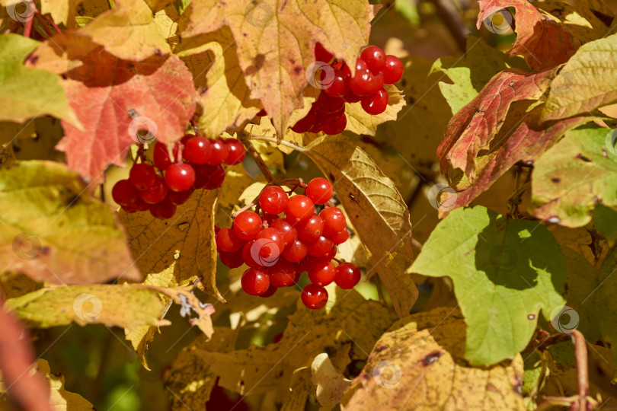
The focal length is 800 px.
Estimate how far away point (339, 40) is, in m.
0.246
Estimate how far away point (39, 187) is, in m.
0.218
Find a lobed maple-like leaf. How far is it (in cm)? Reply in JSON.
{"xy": [116, 100], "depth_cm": 23.6}
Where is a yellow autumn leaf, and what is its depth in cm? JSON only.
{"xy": [218, 81], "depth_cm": 24.7}
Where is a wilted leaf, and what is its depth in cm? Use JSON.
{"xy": [286, 352], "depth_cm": 31.3}
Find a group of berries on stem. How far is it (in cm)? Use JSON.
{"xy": [289, 243], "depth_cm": 26.9}
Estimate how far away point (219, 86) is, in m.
0.246
